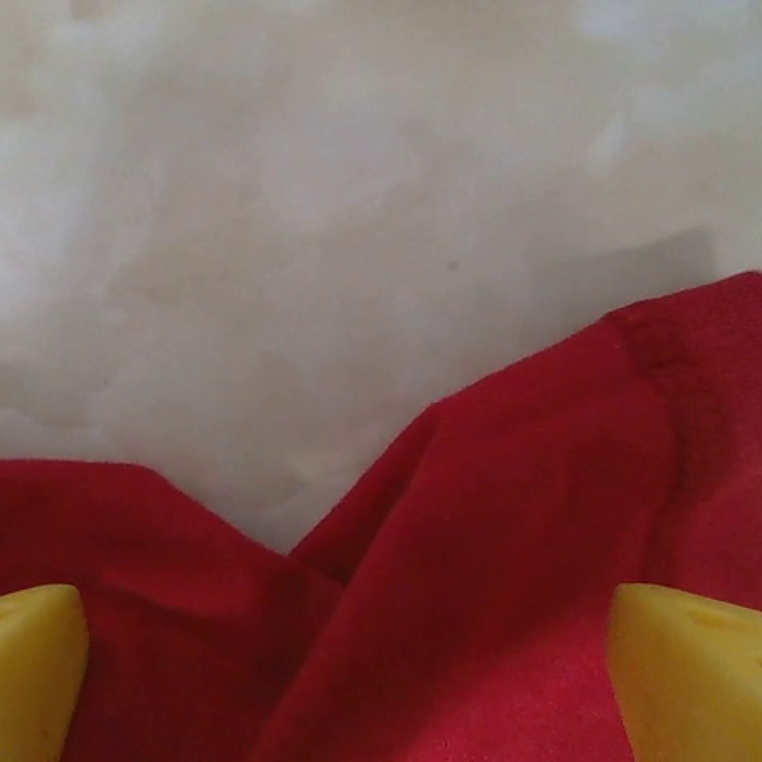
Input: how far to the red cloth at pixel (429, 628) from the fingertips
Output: 1.4 cm.
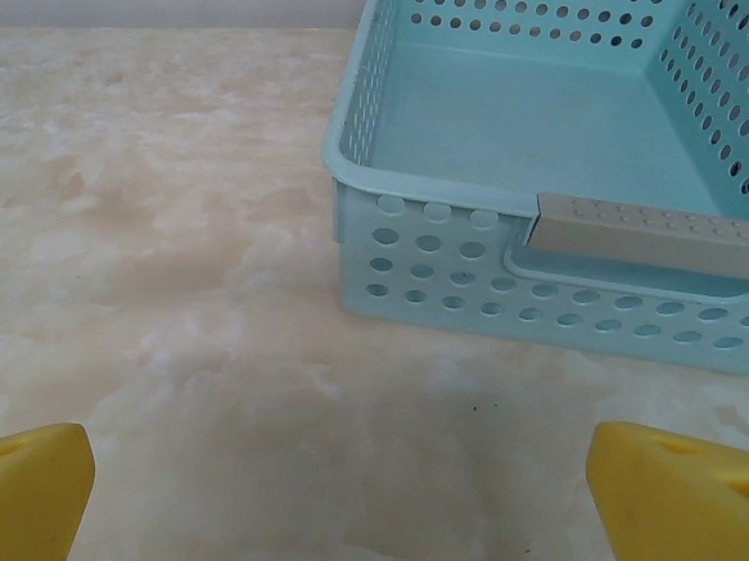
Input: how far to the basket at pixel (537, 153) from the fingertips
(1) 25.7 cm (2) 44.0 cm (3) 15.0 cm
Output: (1) 25.7 cm
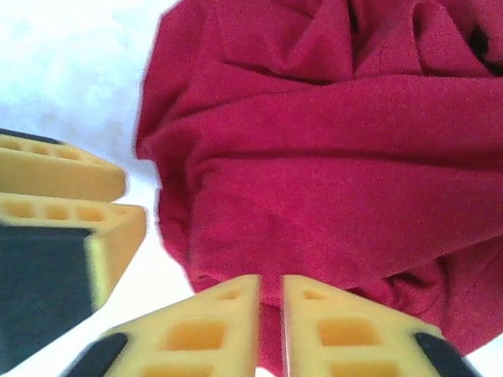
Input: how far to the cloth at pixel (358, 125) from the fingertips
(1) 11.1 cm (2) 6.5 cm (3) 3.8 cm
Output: (1) 11.1 cm
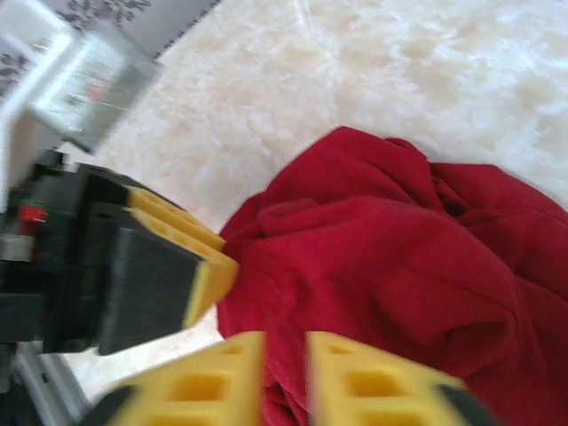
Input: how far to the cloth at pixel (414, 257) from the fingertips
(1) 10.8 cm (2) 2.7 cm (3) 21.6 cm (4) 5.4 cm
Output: (1) 10.8 cm
